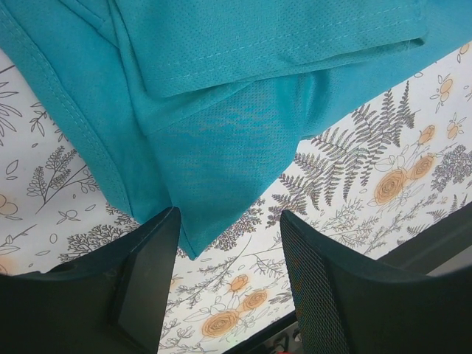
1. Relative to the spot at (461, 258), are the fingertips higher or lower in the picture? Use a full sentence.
In the picture, the fingertips appear higher than the spot at (461, 258).
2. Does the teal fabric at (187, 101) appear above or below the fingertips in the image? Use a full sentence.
The teal fabric at (187, 101) appears above the fingertips in the image.
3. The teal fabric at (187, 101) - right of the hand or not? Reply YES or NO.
NO
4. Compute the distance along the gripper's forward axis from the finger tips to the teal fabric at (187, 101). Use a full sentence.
Looking down the gripper's axis, the fingertips are behind the teal fabric at (187, 101) by 3.7 centimetres.
